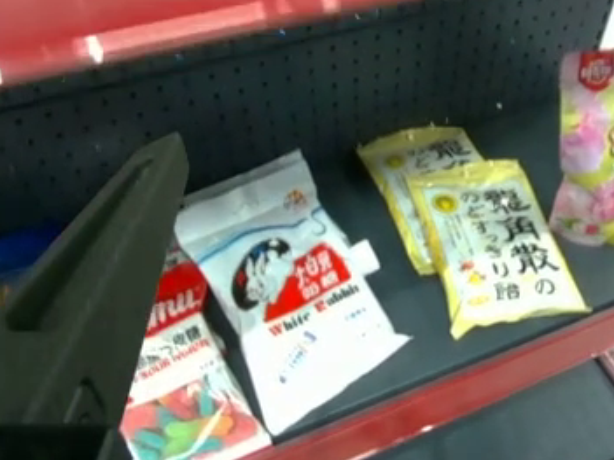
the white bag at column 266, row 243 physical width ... 12 centimeters
